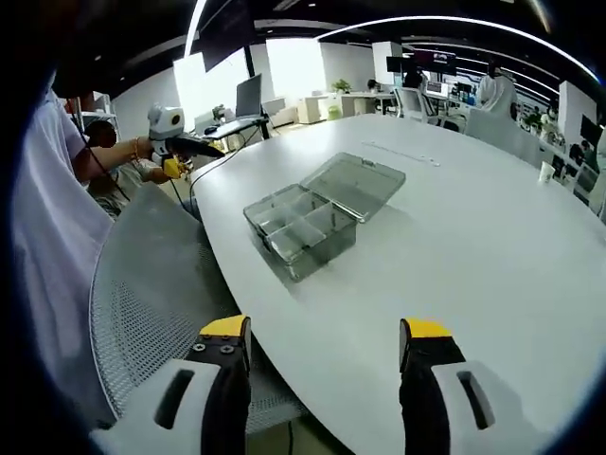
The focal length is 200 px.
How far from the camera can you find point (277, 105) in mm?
2209

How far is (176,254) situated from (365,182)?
13.53 inches

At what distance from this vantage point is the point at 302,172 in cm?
53.3

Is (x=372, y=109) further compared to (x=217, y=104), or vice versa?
(x=372, y=109)

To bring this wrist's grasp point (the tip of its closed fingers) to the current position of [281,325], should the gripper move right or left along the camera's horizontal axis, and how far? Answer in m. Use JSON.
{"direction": "left", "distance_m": 0.054}

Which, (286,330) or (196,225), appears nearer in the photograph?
(286,330)

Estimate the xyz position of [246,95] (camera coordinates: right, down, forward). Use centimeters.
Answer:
(-40.2, -76.5, 89.6)

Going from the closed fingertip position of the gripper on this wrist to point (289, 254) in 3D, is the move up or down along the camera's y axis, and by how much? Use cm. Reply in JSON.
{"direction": "up", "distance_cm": 2.5}

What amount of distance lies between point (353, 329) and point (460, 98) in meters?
6.657

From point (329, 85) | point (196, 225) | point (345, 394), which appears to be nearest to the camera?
point (345, 394)

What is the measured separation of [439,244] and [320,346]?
0.779 ft

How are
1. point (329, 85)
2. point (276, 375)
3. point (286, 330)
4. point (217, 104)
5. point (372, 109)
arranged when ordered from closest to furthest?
1. point (276, 375)
2. point (286, 330)
3. point (217, 104)
4. point (372, 109)
5. point (329, 85)

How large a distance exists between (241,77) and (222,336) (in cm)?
500.2

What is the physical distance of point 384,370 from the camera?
0.161 metres

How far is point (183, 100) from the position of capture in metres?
2.851

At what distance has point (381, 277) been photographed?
0.254 m

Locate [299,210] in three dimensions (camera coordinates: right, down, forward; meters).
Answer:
(-0.029, -0.031, 0.324)

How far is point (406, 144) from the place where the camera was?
653mm

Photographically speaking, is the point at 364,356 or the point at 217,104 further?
the point at 217,104

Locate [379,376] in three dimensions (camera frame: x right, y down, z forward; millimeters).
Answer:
(63, 150, 157)

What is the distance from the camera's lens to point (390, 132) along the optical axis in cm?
81.0

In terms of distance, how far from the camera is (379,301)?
0.227 m

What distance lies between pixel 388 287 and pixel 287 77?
5.430 m

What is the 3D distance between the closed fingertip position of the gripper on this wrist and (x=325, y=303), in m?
0.114

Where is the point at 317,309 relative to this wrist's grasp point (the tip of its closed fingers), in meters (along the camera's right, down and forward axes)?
(-0.011, 0.042, 0.104)

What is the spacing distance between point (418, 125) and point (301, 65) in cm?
482.9

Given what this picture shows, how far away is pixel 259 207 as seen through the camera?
1.142ft
